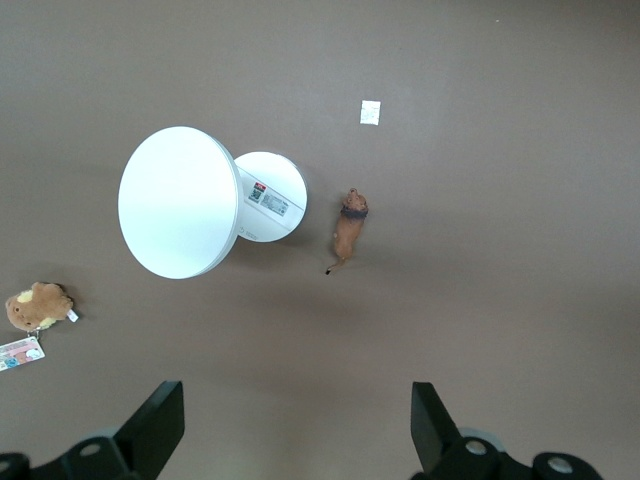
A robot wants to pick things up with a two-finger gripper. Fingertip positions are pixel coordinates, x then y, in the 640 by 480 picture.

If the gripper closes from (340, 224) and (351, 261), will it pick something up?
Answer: No

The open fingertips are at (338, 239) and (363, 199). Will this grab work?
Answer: No

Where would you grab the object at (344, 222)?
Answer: [[328, 212], [373, 226]]

